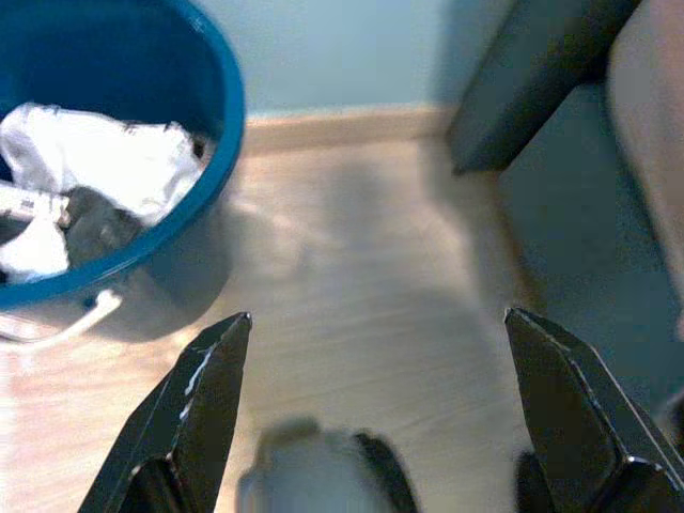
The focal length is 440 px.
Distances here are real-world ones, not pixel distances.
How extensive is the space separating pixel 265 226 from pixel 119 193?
0.24 metres

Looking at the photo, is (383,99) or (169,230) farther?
(383,99)

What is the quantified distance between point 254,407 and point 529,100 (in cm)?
51.6

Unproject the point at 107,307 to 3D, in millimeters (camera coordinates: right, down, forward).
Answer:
(-158, 34, 292)

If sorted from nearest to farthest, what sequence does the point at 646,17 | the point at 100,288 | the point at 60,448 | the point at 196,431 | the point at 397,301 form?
the point at 196,431 → the point at 100,288 → the point at 646,17 → the point at 60,448 → the point at 397,301

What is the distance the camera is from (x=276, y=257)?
61.9cm

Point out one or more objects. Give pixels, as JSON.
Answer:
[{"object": "bucket", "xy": [161, 96]}]

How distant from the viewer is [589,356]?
3.26 inches

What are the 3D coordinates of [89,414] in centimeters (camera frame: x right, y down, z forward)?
(-29.5, 18.2, 50.6)

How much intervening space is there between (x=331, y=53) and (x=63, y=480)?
0.58 metres

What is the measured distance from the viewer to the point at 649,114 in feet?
1.30

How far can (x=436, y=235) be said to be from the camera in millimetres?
671

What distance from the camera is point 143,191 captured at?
0.42m

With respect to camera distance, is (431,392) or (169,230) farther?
(431,392)

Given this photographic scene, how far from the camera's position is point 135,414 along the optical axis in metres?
0.07

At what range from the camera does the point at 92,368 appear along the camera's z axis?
525 millimetres

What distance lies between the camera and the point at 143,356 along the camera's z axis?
21.16 inches

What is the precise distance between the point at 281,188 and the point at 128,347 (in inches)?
11.80
